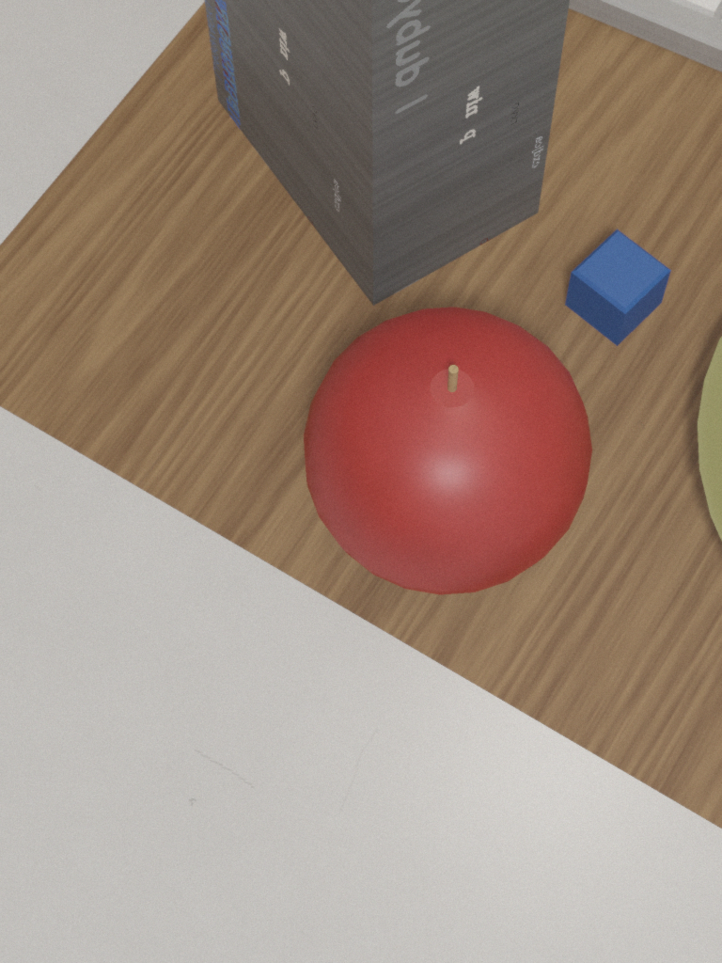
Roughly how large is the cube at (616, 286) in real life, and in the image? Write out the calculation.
Real span ≈ 2.9 cm
Opposite edges: (588, 323), (645, 250)
Apparent span = √((645 - 588)² + (323 - 250)²) = 93 px
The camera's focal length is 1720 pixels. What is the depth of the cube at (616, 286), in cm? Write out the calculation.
Depth = focal length × real span / apparent span = 1720 × 2.9 / 93 = 53.6 cm
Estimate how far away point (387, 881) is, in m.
0.470
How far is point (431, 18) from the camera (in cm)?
43.7
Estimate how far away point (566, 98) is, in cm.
58.1
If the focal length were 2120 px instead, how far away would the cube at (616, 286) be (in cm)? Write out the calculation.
Depth = focal length × real span / apparent span = 2120 × 2.9 / 93 = 66.1 cm
